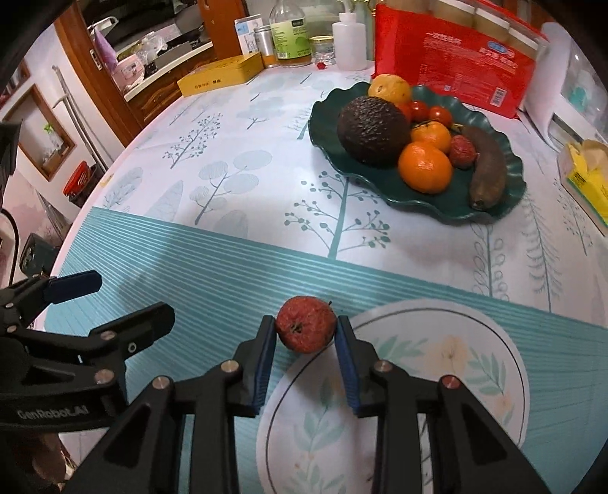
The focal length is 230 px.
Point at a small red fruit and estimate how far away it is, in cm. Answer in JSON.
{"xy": [306, 328], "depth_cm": 9.9}
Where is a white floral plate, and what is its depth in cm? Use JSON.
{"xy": [478, 345], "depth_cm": 11.8}
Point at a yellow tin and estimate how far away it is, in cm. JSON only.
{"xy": [220, 77], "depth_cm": 33.9}
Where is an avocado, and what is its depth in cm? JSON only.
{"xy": [372, 130], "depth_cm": 15.2}
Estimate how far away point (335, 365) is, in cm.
13.0
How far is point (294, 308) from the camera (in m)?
0.104
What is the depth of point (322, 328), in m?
0.100
